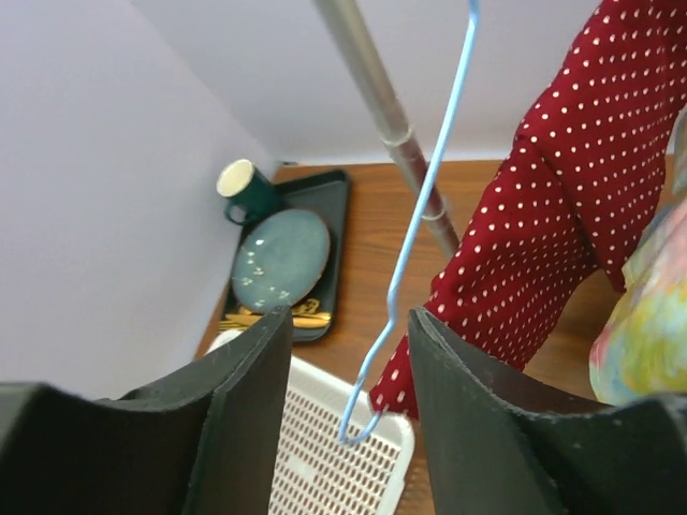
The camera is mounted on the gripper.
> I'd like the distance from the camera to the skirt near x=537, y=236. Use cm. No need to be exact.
It's roughly 26 cm from the lens.
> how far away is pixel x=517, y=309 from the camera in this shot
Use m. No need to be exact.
Pixel x=517, y=309 sits about 0.27 m away.
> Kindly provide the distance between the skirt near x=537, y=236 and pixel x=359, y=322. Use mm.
Somewhere around 424 mm.
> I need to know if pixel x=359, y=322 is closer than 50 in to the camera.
yes
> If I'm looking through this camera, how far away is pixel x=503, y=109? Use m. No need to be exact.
About 0.61 m from the camera.
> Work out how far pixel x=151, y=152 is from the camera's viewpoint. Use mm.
711 mm, roughly.
